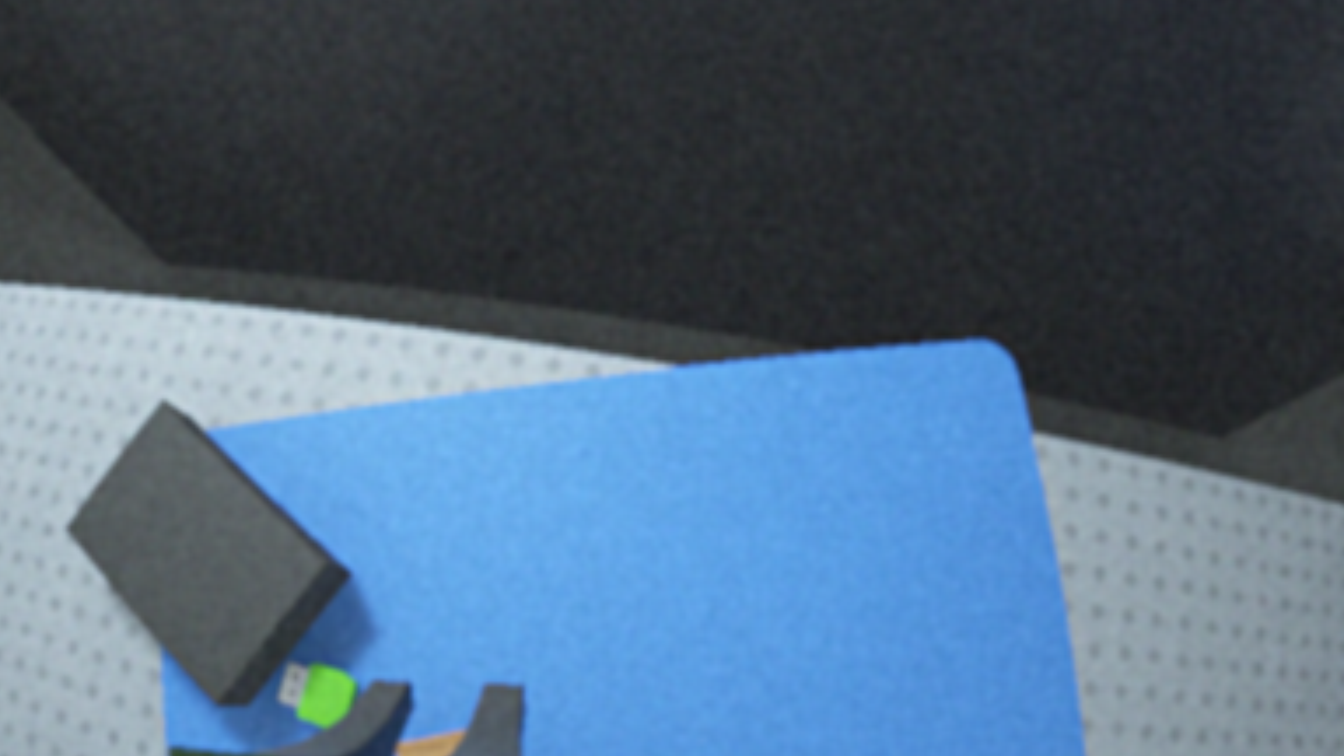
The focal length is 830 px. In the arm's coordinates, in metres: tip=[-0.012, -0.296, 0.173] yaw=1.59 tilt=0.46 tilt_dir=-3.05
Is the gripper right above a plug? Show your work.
Plug: at (320, 691)
Where the gripper would land: (552, 690)
Gap right in the image ≈ -0.081 m
Gap up in the image ≈ -0.002 m
Image right, in the arm's axes = (cos(yaw), sin(yaw)) = (cos(1.59), sin(1.59)) = (-0.019, 1.000)
Image up, in the arm's axes = (-sin(yaw), cos(yaw)) = (-1.000, -0.019)
Move = gap right · image right + gap up · image up = -0.081 · (-0.019, 1.000) + (-0.002) · (-1.000, -0.019) = (0.004, -0.081) m
Goal = tip + move = (-0.012, -0.296) + (0.004, -0.081) = (-0.008, -0.377) m
Distance to move = √(0.004² + (-0.081)²) = 0.081 m
Lined up (within 0.02 m)? 0.081 ≥ 0.02, so no
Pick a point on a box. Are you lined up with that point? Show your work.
Box: at (204, 558)
Where the gripper would land: (552, 690)
Gap right in the image ≈ -0.120 m
Gap up in the image ≈ 0.040 m
Image right, in the arm's axes = (cos(yaw), sin(yaw)) = (cos(1.59), sin(1.59)) = (-0.019, 1.000)
Image up, in the arm's axes = (-sin(yaw), cos(yaw)) = (-1.000, -0.019)
Move = gap right · image right + gap up · image up = -0.120 · (-0.019, 1.000) + 0.040 · (-1.000, -0.019) = (-0.038, -0.121) m
Goal = tip + move = (-0.012, -0.296) + (-0.038, -0.121) = (-0.050, -0.417) m
Distance to move = √((-0.038)² + (-0.121)²) = 0.127 m
Lined up (within 0.02 m)? 0.127 ≥ 0.02, so no
